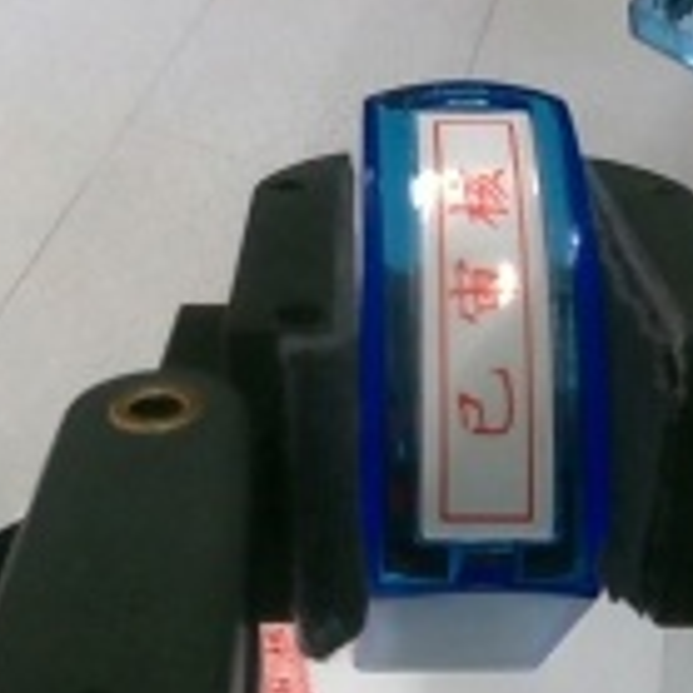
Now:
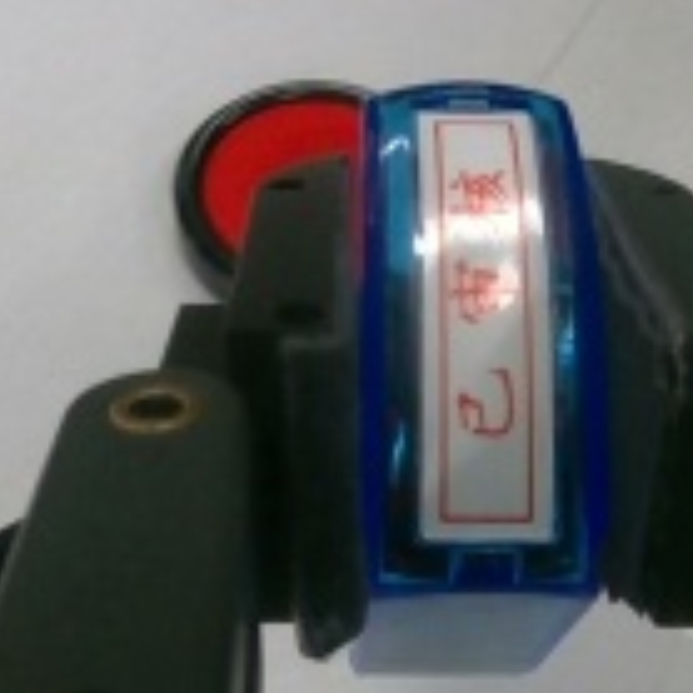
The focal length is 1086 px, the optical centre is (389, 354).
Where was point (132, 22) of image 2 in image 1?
out of view
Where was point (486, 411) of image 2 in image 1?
moved
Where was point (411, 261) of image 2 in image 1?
moved
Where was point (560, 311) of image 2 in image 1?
moved
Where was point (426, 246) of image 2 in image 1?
moved
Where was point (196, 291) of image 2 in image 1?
out of view
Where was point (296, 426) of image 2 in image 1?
on the gripper
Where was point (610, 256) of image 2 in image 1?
on the gripper
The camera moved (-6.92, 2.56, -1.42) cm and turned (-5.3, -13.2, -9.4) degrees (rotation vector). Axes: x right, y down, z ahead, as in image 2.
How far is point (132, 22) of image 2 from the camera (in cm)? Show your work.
Same point in image 1: out of view, so can't triangulate
Depth ≈ 29.2 cm
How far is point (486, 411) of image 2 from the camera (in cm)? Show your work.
Same point in image 1: it moved, so can't triangulate
Depth ≈ 9.8 cm
